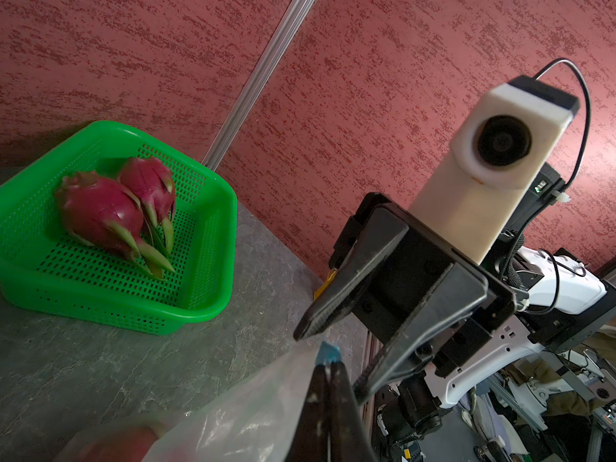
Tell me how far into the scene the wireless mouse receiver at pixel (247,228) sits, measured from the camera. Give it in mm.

The camera can't see the wireless mouse receiver from here.

please estimate depth for the spot at pixel (396,235)
Give it in mm.

132 mm

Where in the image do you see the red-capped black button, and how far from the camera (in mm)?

I can't tell, because I don't see any red-capped black button.

In terms of depth, which comes first from the camera: the spot at pixel (178,113) or the spot at pixel (457,147)?

the spot at pixel (457,147)

How far apart, point to point, are the green basket at pixel (210,256) and the spot at pixel (392,163) (mm)?

515 mm

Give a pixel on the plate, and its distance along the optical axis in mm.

I don't see a plate.

